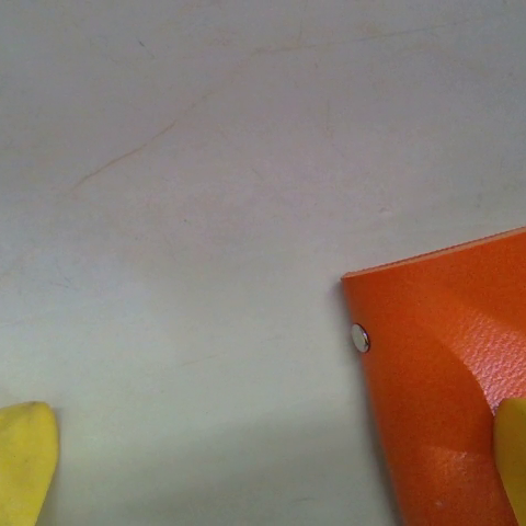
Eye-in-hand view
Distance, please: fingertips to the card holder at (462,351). roughly 1.7 inches
